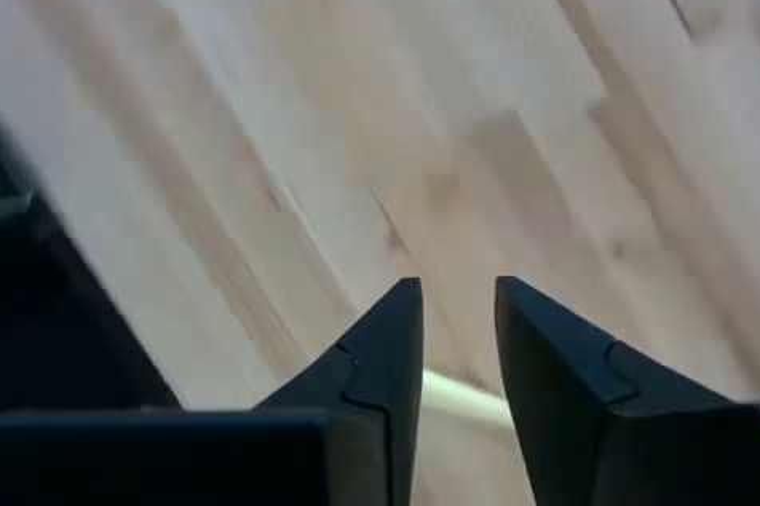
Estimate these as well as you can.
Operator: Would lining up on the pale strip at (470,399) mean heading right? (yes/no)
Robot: Yes
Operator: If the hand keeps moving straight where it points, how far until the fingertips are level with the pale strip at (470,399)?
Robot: 14.4 cm
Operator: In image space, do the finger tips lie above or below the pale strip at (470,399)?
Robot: Above
